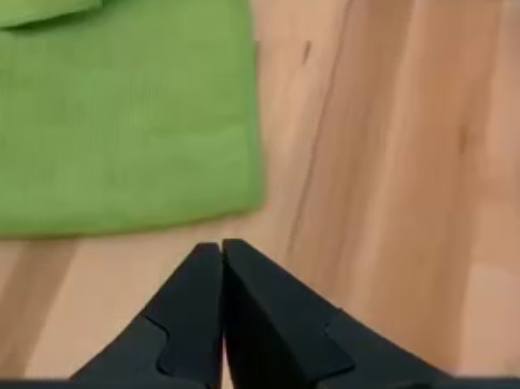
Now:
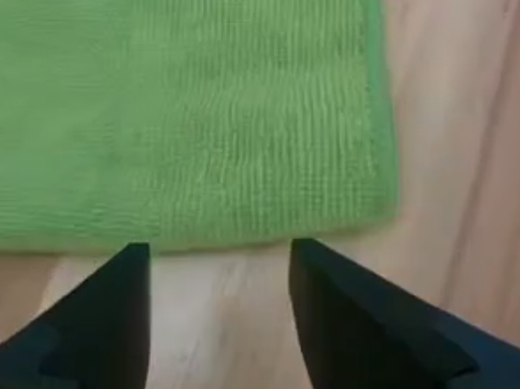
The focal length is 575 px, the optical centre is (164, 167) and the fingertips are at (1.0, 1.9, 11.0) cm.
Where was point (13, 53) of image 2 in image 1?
[48, 125]
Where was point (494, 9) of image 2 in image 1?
[316, 95]
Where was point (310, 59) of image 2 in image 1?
[219, 126]
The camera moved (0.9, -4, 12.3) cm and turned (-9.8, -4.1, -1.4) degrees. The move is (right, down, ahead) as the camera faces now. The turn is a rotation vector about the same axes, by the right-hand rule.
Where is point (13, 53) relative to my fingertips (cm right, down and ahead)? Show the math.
Same point in image 1: (48, 125)
Lens distortion: small
With the camera's turn undone = (48, 125) rotated by (9.8, 4.1, 1.4) degrees = (90, 23)
Shift in x = 90 - 13 = 77 px
Pixels from centre = 90 - 164 = -74 px
Depth = (focal length * move right - pixels from centre * move ahead) / shift = (575 * 0.9 - (-74) * 12.3) / 77 = (517.5 - (-910.2)) / 77 = 1427.7 / 77 = 18.5 cm
Right of the camera = (x - centre x) * depth / focal length = (13 - 164) * 18.5 / 575 = -4.9 cm
Down from the camera = (y - centre y) * depth / focal length = (53 - 167) * 18.5 / 575 = -3.7 cm
From the fingertips = (right, down, depth) - fingertips = (-4.9, -3.7, 18.5) - (1.0, 1.9, 11.0) = (-5.9, -5.6, 7.5) cm
Would closing now pinch that exact spot? no
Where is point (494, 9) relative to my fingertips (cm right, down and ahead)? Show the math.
Same point in image 1: (316, 95)
Lens distortion: small
With the camera's turn undone = (316, 95) rotated by (9.8, 4.1, 1.4) degrees = (371, -6)
Shift in x = 371 - 494 = -123 px
Pixels from centre = 371 - 164 = 207 px
Depth = (focal length * move right - pixels from centre * move ahead) / shift = (575 * 0.9 - 207 * 12.3) / (-123) = (517.5 - 2546.1) / (-123) = -2028.6 / (-123) = 16.5 cm
Right of the camera = (x - centre x) * depth / focal length = (494 - 164) * 16.5 / 575 = 9.5 cm
Down from the camera = (y - centre y) * depth / focal length = (9 - 167) * 16.5 / 575 = -4.5 cm
From the fingertips = (right, down, depth) - fingertips = (9.5, -4.5, 16.5) - (1.0, 1.9, 11.0) = (8.5, -6.4, 5.5) cm
Would closing now pinch that exact spot? no
